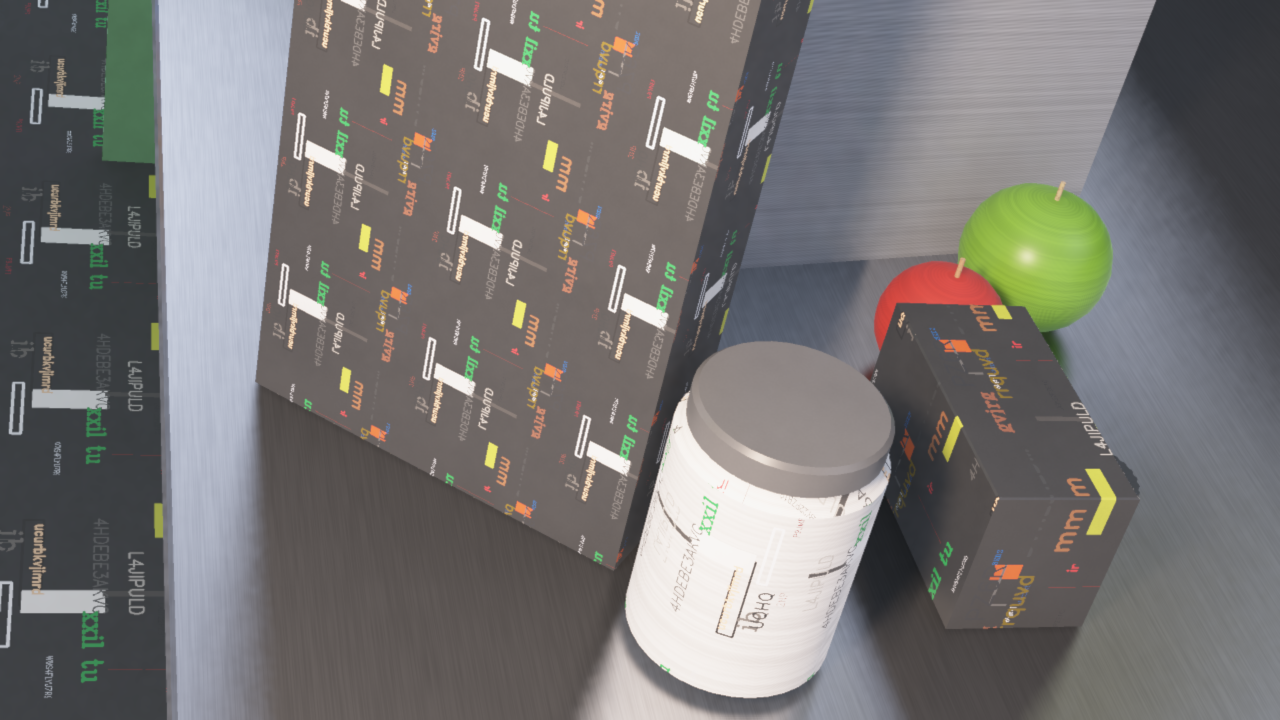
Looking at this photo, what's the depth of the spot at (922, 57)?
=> About 987 mm
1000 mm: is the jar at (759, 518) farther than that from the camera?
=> No
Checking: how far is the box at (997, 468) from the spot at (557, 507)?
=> About 182 mm
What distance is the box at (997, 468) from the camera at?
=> About 814 mm
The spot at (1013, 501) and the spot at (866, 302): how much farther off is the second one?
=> About 228 mm
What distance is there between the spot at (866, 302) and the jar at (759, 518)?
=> About 325 mm
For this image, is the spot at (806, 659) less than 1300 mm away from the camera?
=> Yes
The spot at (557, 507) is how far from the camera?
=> About 829 mm
